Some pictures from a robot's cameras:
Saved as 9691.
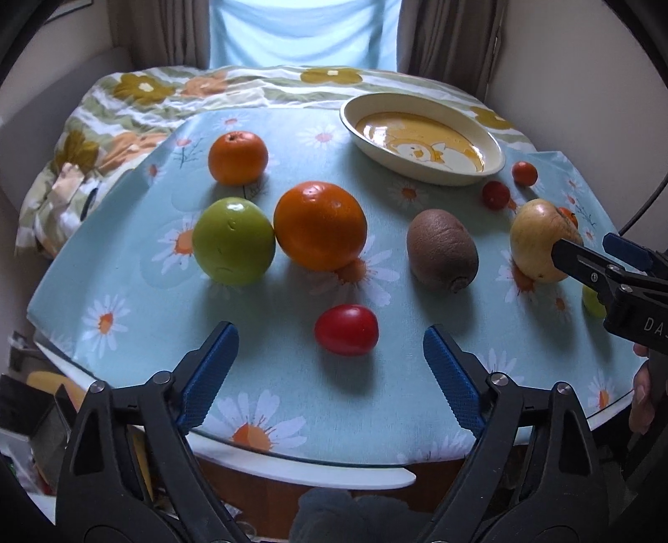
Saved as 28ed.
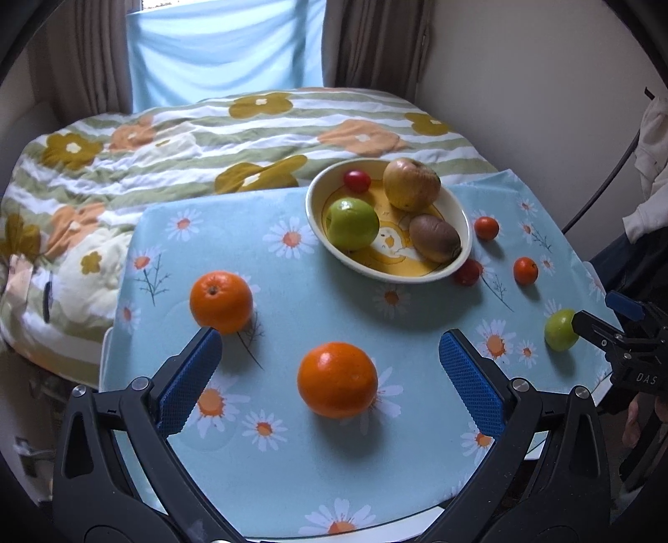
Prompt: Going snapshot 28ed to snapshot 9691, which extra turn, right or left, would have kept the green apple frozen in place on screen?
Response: left

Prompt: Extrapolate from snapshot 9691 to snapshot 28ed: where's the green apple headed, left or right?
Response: right

